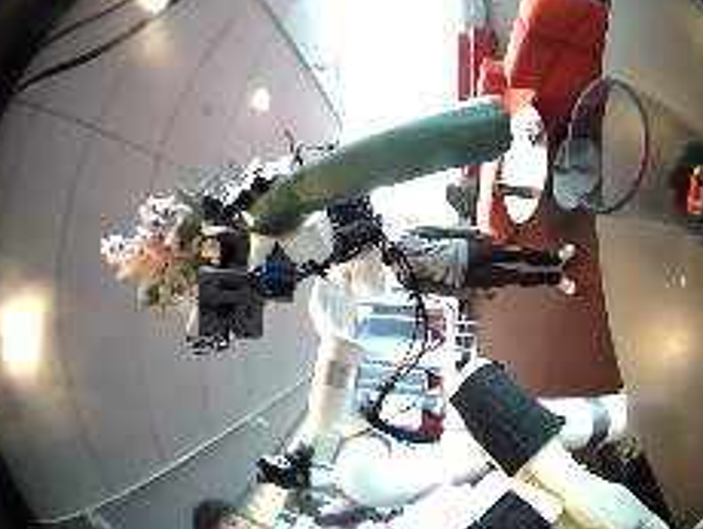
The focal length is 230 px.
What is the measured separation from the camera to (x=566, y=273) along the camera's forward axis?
1.341m

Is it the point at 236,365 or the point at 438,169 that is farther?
the point at 236,365

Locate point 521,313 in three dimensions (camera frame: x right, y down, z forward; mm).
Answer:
(1951, 551, 2192)

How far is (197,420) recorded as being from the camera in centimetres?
141.8

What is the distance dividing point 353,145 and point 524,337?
2801 mm

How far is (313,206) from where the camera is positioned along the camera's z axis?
0.168 m

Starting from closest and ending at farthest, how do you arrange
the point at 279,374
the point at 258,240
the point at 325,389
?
1. the point at 258,240
2. the point at 325,389
3. the point at 279,374

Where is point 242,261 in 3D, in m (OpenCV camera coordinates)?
(-0.112, -0.004, 0.231)

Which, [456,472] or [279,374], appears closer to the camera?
[456,472]

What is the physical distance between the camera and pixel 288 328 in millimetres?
2775

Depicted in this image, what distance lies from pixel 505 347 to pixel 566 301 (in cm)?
153.3

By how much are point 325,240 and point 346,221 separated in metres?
0.062

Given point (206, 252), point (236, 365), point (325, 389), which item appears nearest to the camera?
point (206, 252)

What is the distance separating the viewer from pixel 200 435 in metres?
1.393

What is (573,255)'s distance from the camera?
1.255 metres

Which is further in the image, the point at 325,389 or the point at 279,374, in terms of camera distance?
the point at 279,374

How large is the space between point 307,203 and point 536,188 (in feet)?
5.431

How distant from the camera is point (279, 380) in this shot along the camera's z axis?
251.0 centimetres

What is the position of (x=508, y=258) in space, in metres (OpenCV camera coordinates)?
(1.081, -0.058, 1.373)

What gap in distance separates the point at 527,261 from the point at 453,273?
0.554m

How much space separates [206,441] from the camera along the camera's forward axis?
4.684ft

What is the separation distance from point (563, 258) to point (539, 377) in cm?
115.9

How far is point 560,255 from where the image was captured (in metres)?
1.273
